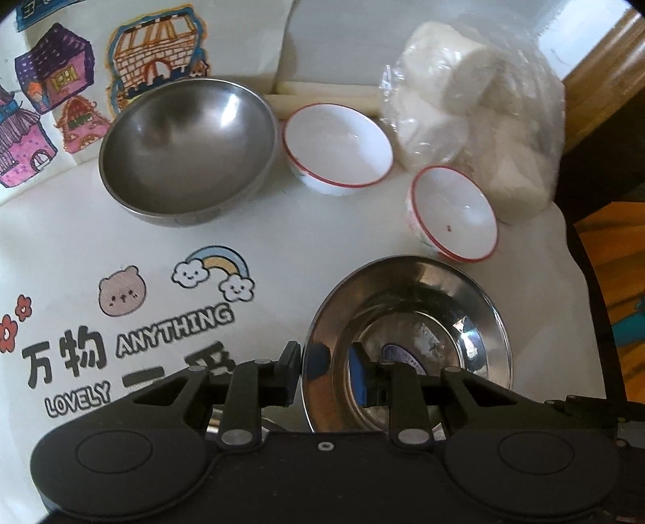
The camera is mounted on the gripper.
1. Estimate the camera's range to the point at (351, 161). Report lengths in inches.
It's 9.6in away.
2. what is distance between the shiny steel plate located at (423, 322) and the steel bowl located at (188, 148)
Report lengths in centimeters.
Just about 21.1cm.
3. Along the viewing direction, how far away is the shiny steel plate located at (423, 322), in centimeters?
20.1cm.
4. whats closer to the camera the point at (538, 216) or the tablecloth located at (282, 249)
The tablecloth located at (282, 249) is the nearer one.
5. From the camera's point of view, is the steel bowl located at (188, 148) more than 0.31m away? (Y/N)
N
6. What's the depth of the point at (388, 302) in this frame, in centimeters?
Around 19.3cm.
